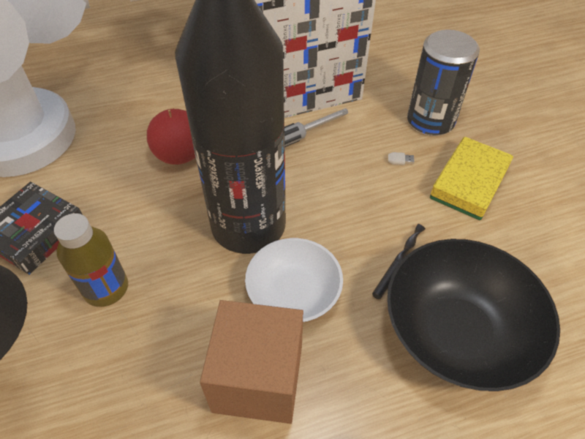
Query: camera to the bowl at pixel (473, 314) distance pls
In m, please. Format: JSON
Result: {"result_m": 0.527}
Query: camera to the USB stick at pixel (400, 159) distance pls
In m, please. Format: JSON
Result: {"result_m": 0.655}
Query: camera to the can at pixel (442, 81) distance pls
In m, please. Format: JSON
Result: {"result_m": 0.620}
Query: camera to point (436, 264) distance pls
In m, please. Format: JSON
Result: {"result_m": 0.540}
Query: camera to point (314, 165) distance pls
In m, please. Format: JSON
Result: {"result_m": 0.660}
